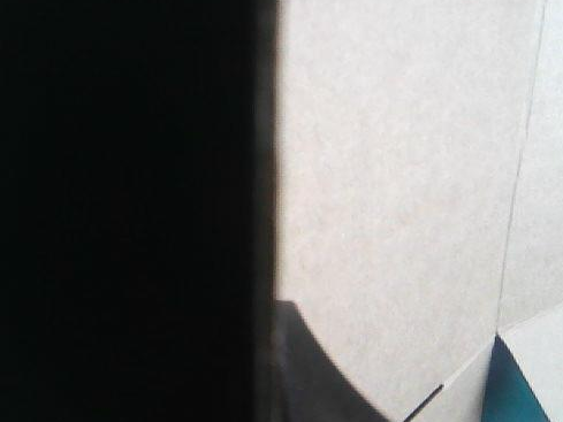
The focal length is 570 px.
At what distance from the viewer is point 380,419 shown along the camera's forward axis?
7.6cm

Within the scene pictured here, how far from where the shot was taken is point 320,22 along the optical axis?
0.143 metres

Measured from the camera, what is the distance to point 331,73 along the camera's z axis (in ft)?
0.496

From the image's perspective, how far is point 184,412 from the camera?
79 millimetres

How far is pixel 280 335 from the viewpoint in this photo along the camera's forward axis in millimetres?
102
